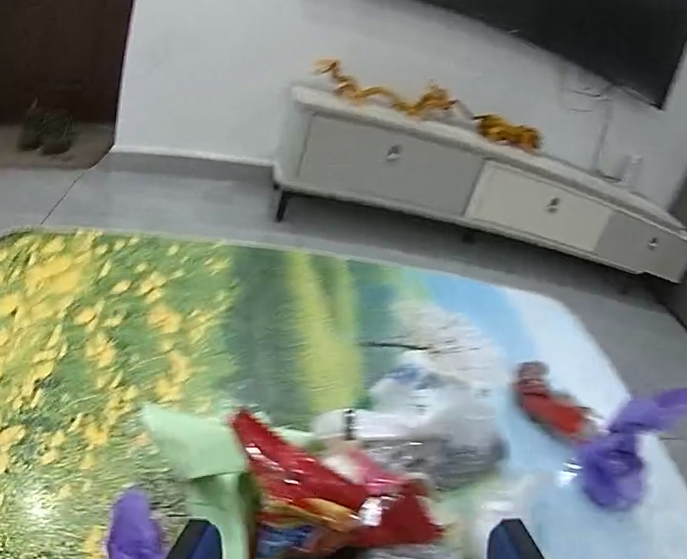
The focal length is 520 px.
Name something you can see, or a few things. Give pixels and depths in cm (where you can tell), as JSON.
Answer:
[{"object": "clear plastic bag", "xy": [437, 423]}, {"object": "red snack wrapper", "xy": [330, 490], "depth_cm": 18.2}, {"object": "small red wrapper", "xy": [550, 407], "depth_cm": 33.7}]

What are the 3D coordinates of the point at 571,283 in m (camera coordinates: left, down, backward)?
(-0.914, -0.016, -1.942)

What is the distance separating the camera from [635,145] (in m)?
1.992

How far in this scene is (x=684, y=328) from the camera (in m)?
1.998

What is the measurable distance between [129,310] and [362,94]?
1464 mm

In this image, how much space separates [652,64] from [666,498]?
80.95 inches

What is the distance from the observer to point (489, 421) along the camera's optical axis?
0.283 meters

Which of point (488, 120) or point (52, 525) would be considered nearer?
point (52, 525)

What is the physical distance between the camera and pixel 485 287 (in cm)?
51.1

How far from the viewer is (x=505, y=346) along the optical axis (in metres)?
0.424

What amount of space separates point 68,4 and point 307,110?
4.777ft

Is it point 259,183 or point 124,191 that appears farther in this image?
point 259,183

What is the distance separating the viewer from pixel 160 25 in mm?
1547

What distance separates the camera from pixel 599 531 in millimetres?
267

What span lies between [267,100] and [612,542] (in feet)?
5.729

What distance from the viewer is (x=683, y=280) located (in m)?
2.048

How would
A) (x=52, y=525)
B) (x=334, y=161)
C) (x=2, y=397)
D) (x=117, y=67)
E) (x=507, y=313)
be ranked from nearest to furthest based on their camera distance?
(x=52, y=525), (x=2, y=397), (x=507, y=313), (x=334, y=161), (x=117, y=67)

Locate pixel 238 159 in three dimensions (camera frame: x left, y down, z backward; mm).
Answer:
(384, -456, -1855)
